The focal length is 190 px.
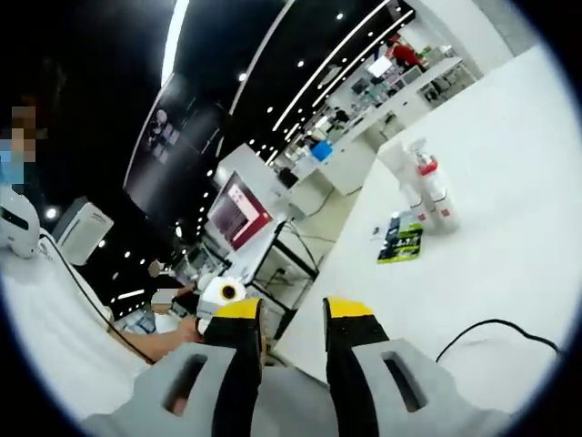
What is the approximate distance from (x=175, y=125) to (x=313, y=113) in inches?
198.40

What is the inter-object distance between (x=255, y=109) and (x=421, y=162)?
449.4 cm

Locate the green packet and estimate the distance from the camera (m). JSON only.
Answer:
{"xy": [401, 244], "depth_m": 0.366}

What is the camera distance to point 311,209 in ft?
12.642

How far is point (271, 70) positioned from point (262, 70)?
25.9 centimetres

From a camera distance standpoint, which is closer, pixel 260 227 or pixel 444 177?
pixel 444 177

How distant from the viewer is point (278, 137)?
5304 mm

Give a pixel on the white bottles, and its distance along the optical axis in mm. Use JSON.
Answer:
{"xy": [426, 192], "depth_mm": 283}

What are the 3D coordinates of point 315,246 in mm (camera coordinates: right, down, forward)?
(318, 443, 2728)

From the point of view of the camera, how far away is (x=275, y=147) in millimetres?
5323

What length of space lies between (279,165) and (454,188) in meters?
4.753

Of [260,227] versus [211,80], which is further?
[211,80]

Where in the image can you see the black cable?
[493,320]

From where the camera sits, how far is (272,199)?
179.90 inches

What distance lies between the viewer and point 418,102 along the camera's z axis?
1.545 meters

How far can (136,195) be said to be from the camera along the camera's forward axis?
0.680 m

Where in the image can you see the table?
[508,210]

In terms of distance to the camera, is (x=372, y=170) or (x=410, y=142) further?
(x=372, y=170)

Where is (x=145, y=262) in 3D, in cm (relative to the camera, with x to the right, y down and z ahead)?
(-401.7, 129.5, 402.4)

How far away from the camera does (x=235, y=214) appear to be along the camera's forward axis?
73.7 cm

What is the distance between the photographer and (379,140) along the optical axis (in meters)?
2.948
